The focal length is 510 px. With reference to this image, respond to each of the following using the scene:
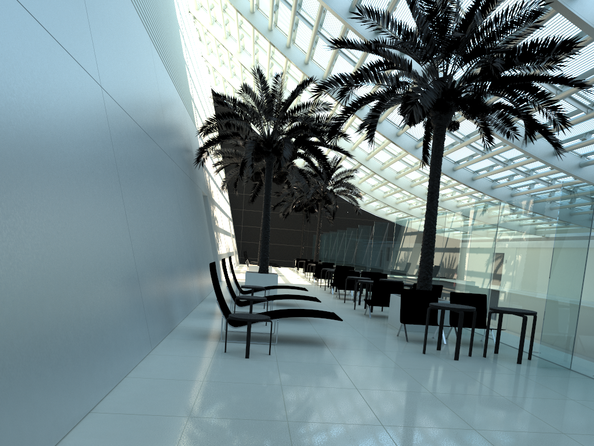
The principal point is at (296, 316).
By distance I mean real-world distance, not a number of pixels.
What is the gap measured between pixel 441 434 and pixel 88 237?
3.66m

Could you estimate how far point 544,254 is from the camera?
8.22 meters

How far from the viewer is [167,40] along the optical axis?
554 inches

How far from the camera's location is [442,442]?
13.3 feet

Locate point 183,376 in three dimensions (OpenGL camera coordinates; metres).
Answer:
(-1.23, -0.64, -5.47)

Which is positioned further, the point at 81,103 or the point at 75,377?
the point at 81,103

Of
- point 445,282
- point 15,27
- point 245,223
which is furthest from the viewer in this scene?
point 245,223

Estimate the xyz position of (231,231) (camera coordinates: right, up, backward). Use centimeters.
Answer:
(-454, 596, -3515)

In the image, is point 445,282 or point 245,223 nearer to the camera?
point 445,282

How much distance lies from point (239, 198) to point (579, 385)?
35.5 meters

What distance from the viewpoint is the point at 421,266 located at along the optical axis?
10.4 m

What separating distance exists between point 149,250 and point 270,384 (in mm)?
3235

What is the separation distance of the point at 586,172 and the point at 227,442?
16663 mm

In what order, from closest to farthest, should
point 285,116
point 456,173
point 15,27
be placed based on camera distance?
point 15,27
point 285,116
point 456,173

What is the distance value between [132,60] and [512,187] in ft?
60.6

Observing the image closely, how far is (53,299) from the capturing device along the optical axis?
3.76 m

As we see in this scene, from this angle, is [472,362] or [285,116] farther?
[285,116]

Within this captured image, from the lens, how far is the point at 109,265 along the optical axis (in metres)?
5.30

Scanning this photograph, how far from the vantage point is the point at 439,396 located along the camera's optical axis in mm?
5419

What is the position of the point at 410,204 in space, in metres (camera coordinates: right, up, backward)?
(7.66, 7.63, -34.14)

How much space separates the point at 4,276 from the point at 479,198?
2533cm

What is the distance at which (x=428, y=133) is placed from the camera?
38.4 feet

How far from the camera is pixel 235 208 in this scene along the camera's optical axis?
130 feet
